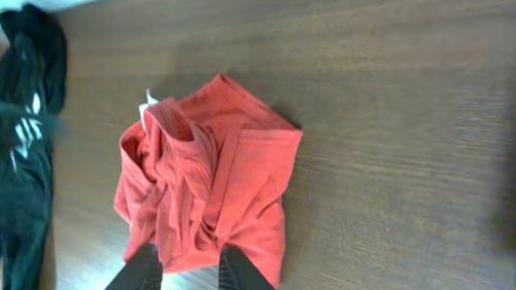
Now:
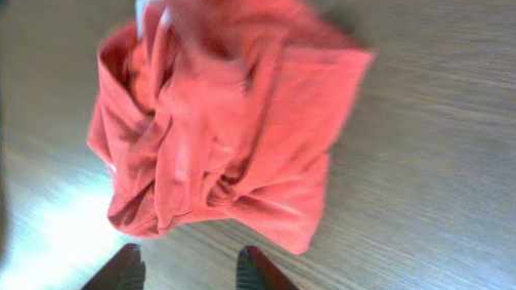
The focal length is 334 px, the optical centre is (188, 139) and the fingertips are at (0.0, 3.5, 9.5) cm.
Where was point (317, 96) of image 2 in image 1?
[262, 162]
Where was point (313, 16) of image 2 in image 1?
[263, 108]
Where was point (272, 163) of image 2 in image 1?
[236, 212]
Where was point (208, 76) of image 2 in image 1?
[180, 152]
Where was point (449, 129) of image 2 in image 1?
[364, 180]
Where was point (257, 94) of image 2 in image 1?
[224, 163]
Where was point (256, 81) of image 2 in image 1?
[223, 154]
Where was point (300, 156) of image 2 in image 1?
[254, 206]
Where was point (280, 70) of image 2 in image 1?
[238, 145]
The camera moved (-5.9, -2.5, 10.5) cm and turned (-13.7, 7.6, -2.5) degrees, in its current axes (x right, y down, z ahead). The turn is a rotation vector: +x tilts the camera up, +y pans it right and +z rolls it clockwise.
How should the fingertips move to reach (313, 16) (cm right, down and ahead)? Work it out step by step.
In image 1: (263, 108)
Lens distortion: small
Without the rotation = (263, 108) rotated by (13.7, -7.6, 2.5) degrees = (223, 28)
Parallax in x = 223 - 313 = -90 px
Pixels from centre = 223 - 188 = 35 px
Depth = (focal length * move right - pixels from centre * move ahead) / parallax = (334 * (-5.9) - 35 * 10.5) / (-90) = (-1970.6 - 367.5) / (-90) = -2338.1 / (-90) = 26.0 cm
Right of the camera = (x - centre x) * depth / focal length = (313 - 188) * 26.0 / 334 = 9.7 cm
Down from the camera = (y - centre y) * depth / focal length = (16 - 139) * 26.0 / 334 = -9.6 cm
From the fingertips = (right, down, depth) - fingertips = (9.7, -9.6, 26.0) - (0.0, 3.5, 9.5) = (9.7, -13.1, 16.5) cm
Between the fingers? no
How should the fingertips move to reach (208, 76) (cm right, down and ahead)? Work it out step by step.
In image 1: (180, 152)
Lens distortion: small
Without the rotation = (180, 152) rotated by (13.7, -7.6, 2.5) degrees = (136, 69)
Parallax in x = 136 - 208 = -72 px
Pixels from centre = 136 - 188 = -52 px
Depth = (focal length * move right - pixels from centre * move ahead) / parallax = (334 * (-5.9) - (-52) * 10.5) / (-72) = (-1970.6 - (-546)) / (-72) = -1424.6 / (-72) = 19.8 cm
Right of the camera = (x - centre x) * depth / focal length = (208 - 188) * 19.8 / 334 = 1.2 cm
Down from the camera = (y - centre y) * depth / focal length = (76 - 139) * 19.8 / 334 = -3.7 cm
From the fingertips = (right, down, depth) - fingertips = (1.2, -3.7, 19.8) - (0.0, 3.5, 9.5) = (1.2, -7.2, 10.3) cm
Between the fingers? no
